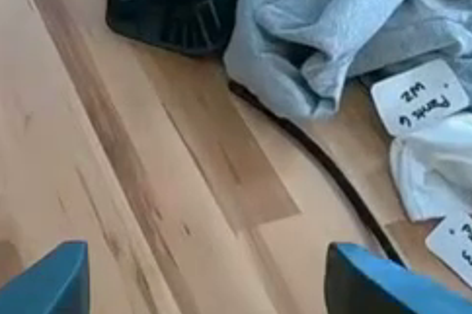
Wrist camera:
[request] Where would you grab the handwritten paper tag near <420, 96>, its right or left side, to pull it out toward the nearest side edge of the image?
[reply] Right.
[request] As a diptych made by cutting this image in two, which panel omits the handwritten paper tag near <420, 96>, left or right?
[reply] Left.
